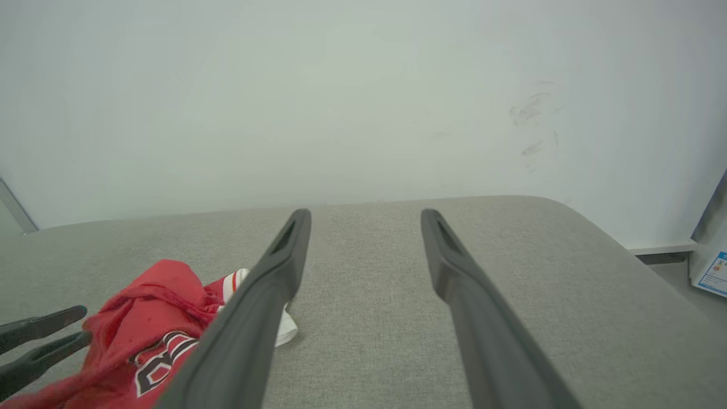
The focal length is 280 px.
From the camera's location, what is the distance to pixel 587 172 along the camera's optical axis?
633mm

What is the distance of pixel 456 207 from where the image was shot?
0.46 meters

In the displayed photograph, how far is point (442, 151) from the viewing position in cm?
62.4

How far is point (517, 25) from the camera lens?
50.7 centimetres

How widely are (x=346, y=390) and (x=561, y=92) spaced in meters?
0.66

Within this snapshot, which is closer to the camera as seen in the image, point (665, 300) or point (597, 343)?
point (597, 343)

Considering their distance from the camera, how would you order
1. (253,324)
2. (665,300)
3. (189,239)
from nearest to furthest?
(253,324)
(665,300)
(189,239)

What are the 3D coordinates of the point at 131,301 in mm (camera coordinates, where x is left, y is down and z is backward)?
(180, 79, -210)

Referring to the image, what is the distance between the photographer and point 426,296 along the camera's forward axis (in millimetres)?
290

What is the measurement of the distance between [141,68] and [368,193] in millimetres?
559

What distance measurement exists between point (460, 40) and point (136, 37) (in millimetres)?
647

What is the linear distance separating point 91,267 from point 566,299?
606 mm

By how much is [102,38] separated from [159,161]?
0.27m

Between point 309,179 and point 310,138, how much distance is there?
100 mm

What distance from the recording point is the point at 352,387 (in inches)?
8.60

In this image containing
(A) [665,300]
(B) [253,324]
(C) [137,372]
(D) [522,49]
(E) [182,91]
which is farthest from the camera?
(E) [182,91]

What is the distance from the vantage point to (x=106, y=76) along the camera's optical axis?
0.57 metres

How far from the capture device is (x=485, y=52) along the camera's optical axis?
1.740ft

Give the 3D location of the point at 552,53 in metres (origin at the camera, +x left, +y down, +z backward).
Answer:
(-0.373, -0.289, -0.525)

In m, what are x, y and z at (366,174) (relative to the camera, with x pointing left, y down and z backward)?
(-0.010, -0.063, -0.656)

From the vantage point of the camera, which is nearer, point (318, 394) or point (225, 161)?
point (318, 394)

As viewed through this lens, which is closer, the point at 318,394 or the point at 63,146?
the point at 318,394

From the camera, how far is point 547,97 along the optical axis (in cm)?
56.3
